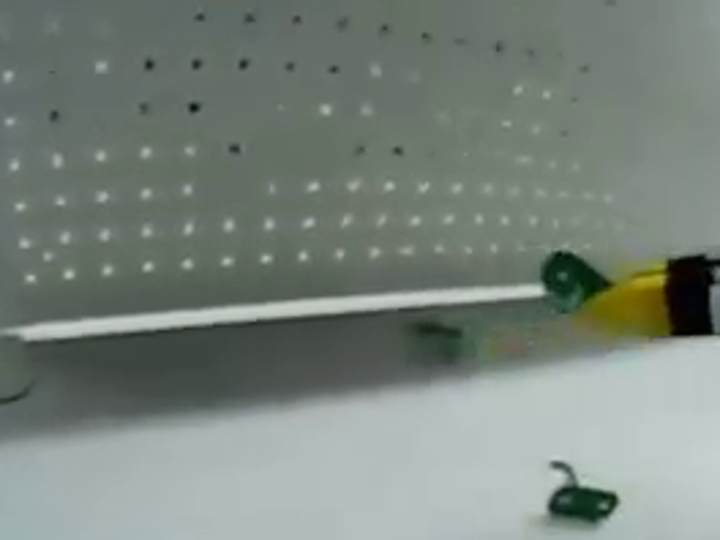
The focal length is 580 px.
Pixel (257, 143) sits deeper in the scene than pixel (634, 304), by 10.0 centimetres.
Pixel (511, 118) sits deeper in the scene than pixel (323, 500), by 8.8 centimetres.
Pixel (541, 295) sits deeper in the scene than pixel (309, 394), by 14.2 centimetres.
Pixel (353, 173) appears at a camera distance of 36.5 centimetres.
